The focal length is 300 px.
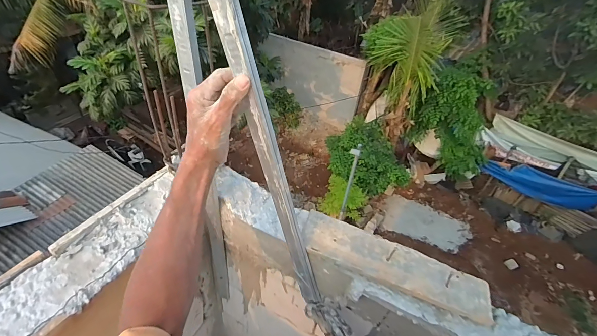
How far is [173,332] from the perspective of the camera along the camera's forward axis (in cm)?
35.4

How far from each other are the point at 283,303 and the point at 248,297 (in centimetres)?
13.1

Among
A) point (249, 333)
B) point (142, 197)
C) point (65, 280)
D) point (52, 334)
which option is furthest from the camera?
point (249, 333)

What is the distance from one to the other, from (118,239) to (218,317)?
60.8 centimetres

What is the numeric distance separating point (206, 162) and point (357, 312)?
428 mm

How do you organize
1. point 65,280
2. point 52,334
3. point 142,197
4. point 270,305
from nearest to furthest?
point 52,334 < point 65,280 < point 142,197 < point 270,305

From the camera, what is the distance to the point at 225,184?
63.7 centimetres

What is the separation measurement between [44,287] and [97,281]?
0.253ft

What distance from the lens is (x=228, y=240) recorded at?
27.66 inches

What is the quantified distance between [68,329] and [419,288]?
54.4 centimetres

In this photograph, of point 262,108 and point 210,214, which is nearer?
point 262,108

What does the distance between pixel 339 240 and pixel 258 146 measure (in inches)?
10.18

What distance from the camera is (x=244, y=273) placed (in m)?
0.760

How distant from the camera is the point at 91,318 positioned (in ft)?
1.504

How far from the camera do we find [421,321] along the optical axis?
0.501m

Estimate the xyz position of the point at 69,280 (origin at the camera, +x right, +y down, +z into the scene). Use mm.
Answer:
(-365, 179, 459)

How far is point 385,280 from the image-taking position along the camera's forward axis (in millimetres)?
510

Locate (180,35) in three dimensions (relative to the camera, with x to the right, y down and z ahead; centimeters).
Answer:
(-15.7, -17.5, 38.1)

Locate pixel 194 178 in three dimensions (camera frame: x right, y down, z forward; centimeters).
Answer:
(-13.0, 1.4, 36.6)

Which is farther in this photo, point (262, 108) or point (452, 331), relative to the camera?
point (452, 331)

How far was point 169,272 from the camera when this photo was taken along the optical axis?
346 millimetres

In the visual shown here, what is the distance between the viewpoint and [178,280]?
0.356 metres

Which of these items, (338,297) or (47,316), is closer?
(47,316)
